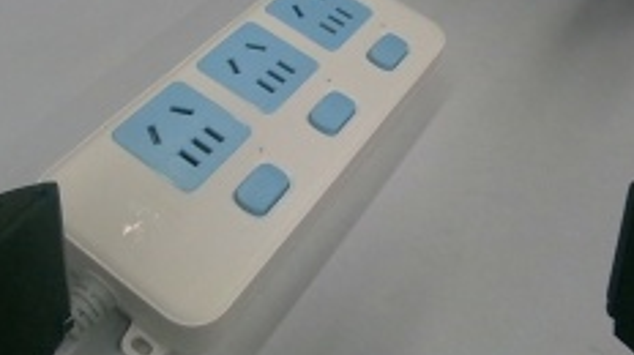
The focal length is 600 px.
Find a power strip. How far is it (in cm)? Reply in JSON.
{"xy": [198, 181], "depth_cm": 18.7}
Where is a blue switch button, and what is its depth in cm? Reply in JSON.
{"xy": [260, 189], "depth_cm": 18.8}
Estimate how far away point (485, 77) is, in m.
0.278
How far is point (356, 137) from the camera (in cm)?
20.8
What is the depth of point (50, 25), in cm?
25.4
